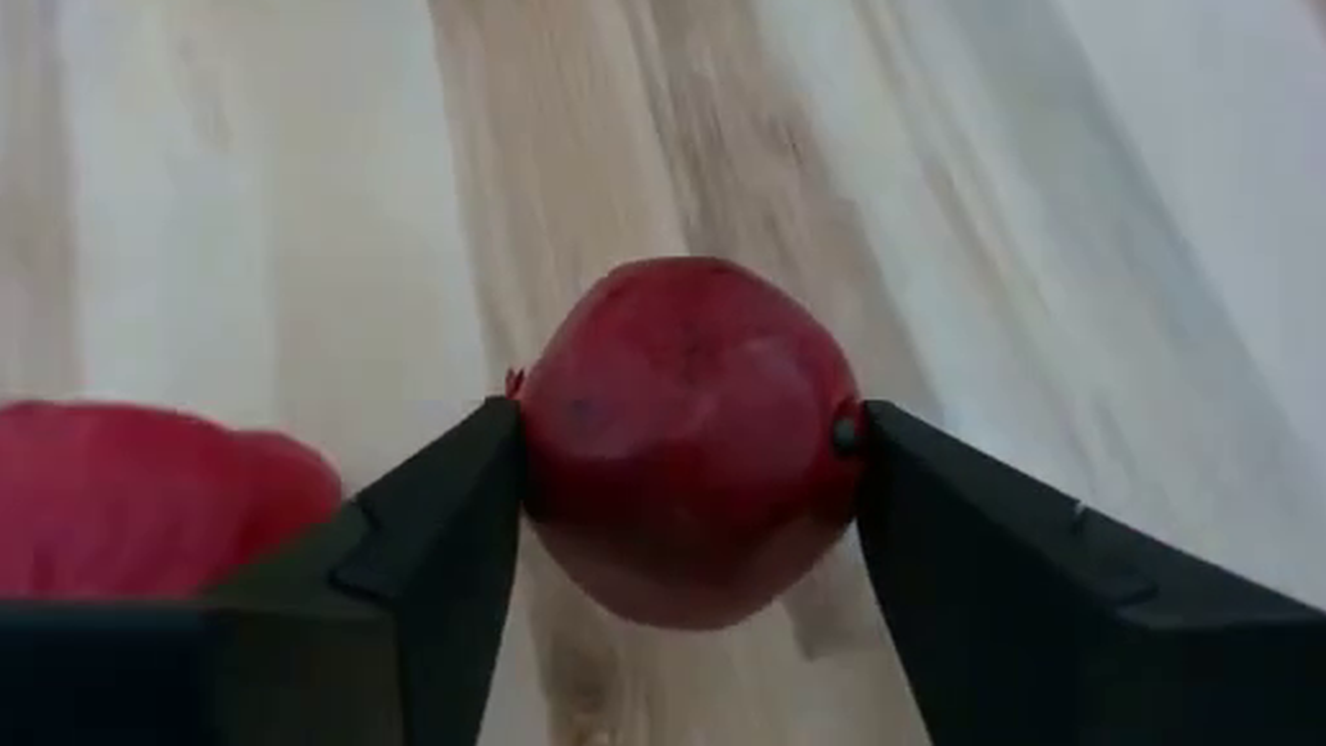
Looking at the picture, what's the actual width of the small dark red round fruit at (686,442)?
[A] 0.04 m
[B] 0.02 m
A
